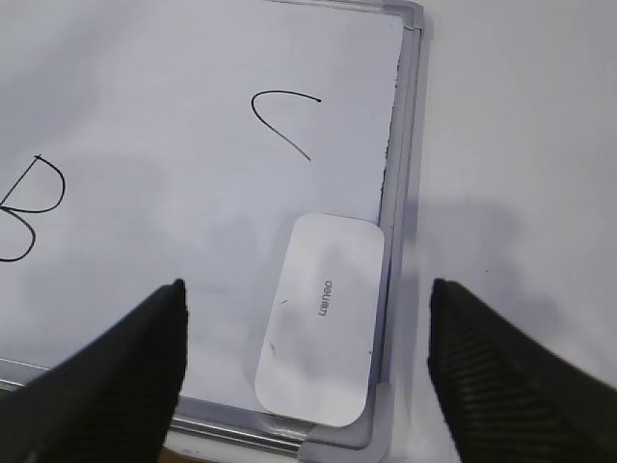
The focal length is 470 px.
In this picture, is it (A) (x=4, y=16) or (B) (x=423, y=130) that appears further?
(A) (x=4, y=16)

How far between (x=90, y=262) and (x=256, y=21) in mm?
303

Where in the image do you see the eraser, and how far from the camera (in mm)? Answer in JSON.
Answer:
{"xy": [321, 319], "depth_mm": 273}

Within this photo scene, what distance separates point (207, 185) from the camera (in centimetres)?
37.1

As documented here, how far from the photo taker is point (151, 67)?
1.489ft

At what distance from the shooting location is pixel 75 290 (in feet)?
1.046

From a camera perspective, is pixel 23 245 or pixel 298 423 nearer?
pixel 298 423

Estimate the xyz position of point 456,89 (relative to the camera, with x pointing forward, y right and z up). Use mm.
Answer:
(442, 136, 116)

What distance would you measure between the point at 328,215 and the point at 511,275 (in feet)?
0.443

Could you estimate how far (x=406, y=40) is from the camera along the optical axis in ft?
1.565

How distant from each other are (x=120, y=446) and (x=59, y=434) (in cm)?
2.0

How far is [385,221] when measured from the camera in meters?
0.352

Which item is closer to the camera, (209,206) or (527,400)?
(527,400)

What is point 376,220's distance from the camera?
0.353 metres

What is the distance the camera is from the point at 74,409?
2.67 inches

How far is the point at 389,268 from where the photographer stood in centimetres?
33.0

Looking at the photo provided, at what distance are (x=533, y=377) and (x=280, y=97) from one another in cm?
38.4

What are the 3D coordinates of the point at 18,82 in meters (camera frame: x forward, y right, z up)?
(0.440, -0.269, 0.121)
